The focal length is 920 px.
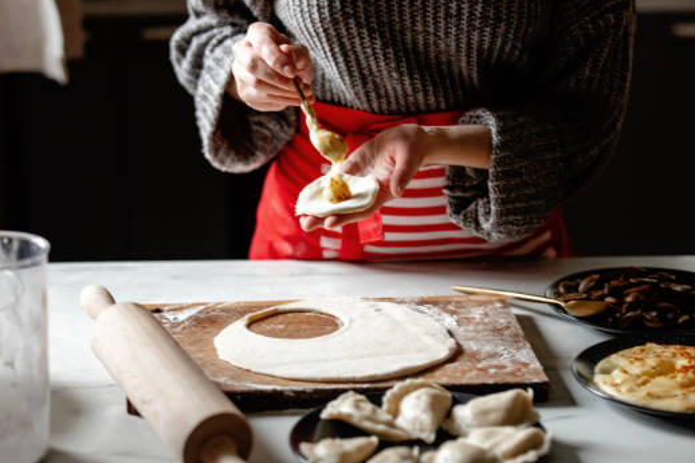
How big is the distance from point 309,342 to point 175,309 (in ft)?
0.73

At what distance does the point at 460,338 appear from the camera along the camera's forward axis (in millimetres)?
1061

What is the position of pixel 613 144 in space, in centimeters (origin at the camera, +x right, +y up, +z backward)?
(39, 13, -136)

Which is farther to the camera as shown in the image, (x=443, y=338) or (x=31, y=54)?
(x=31, y=54)

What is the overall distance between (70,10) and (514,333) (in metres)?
1.86

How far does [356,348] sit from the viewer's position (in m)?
1.02

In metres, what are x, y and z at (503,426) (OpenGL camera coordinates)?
(0.14, -0.17, -0.80)

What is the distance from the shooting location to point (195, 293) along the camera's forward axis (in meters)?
1.30

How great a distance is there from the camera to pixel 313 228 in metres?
1.18

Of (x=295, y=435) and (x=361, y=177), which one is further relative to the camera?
(x=361, y=177)

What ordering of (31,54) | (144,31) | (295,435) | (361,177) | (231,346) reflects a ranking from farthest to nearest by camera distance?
(144,31)
(31,54)
(361,177)
(231,346)
(295,435)

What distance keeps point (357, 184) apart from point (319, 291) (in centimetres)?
17

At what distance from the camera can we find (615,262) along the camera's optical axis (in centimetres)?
142

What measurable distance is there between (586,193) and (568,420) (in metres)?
2.24

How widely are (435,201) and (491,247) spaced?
123 mm

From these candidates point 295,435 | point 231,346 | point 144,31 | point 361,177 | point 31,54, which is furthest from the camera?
point 144,31

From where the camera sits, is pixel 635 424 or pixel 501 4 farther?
pixel 501 4

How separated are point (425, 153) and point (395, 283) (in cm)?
21

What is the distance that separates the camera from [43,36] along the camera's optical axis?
7.83 feet

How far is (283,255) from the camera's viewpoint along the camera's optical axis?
152cm

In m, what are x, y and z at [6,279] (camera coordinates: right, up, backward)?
(-0.28, -0.04, -0.75)

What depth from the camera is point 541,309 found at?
1197 mm

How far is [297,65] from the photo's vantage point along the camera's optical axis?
119cm
